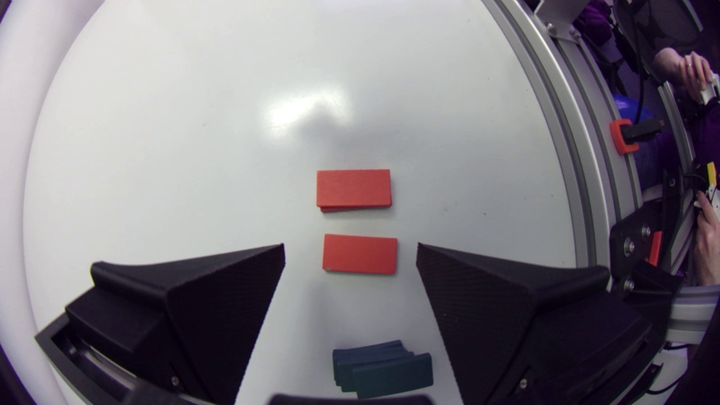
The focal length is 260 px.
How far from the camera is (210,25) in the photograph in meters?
0.194

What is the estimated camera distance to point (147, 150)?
0.551 ft

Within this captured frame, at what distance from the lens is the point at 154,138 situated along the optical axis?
17.0 centimetres

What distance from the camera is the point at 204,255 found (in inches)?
5.85

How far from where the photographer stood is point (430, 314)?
0.136 metres

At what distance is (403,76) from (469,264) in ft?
0.462

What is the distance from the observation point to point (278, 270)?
106 millimetres

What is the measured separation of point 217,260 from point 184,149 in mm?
139

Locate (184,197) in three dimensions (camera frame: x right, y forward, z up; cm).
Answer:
(-11.9, 15.7, -0.9)

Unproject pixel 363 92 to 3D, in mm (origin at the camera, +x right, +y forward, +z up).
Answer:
(10, 167, 63)

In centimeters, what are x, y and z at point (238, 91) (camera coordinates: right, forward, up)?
(-8.4, 17.3, 7.0)

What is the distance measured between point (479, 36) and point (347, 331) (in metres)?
0.251

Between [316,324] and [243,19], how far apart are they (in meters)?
0.260

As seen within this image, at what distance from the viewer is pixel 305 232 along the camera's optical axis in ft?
0.491

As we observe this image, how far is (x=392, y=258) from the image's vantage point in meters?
0.140

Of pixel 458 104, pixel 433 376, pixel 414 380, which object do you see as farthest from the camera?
pixel 458 104

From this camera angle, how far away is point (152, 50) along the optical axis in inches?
7.69

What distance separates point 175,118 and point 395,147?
177 millimetres

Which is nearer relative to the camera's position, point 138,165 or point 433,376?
point 433,376

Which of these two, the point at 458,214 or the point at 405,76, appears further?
the point at 405,76

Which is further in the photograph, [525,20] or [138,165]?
[138,165]

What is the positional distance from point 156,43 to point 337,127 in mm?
252

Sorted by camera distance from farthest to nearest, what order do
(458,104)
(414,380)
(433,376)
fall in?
(458,104) → (433,376) → (414,380)
